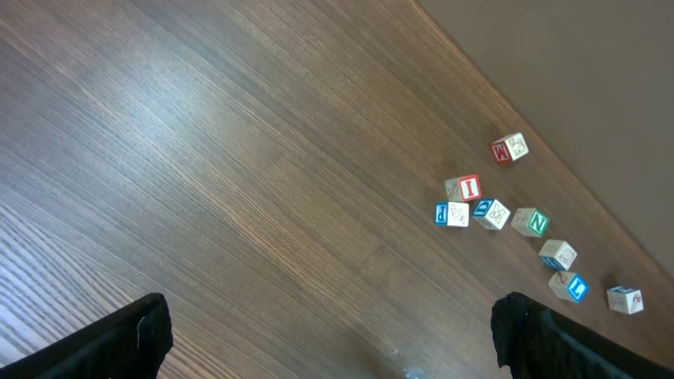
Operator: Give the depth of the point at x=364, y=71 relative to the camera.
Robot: Approx. 44.6cm.
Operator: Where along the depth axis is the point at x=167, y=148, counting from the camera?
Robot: Approx. 37.5cm.
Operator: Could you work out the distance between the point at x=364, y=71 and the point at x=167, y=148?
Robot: Approx. 25.8cm.
